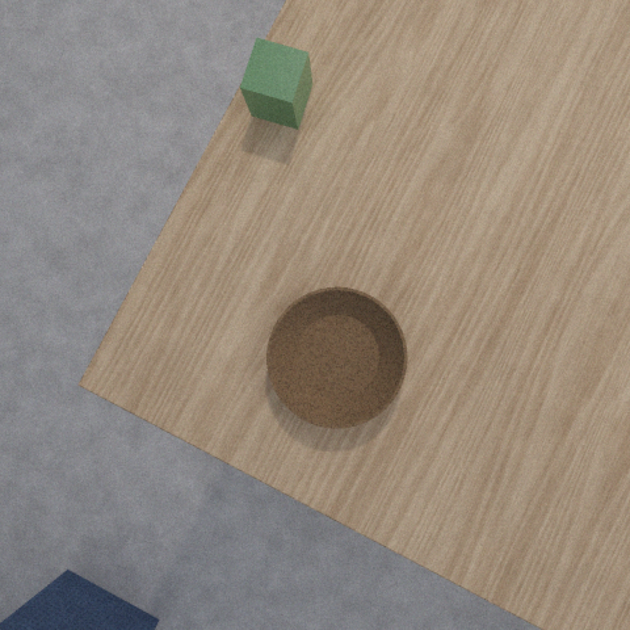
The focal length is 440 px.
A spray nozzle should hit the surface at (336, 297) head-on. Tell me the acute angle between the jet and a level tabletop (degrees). 39 deg
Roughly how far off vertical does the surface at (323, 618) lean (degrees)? 90 deg
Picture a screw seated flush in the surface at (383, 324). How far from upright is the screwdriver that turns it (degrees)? 50 deg
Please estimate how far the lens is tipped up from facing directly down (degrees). 6 deg
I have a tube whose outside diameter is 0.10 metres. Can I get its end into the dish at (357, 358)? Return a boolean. true
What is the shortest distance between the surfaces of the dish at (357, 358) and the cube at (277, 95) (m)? 0.19 metres
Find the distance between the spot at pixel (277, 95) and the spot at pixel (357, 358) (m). 0.29 metres
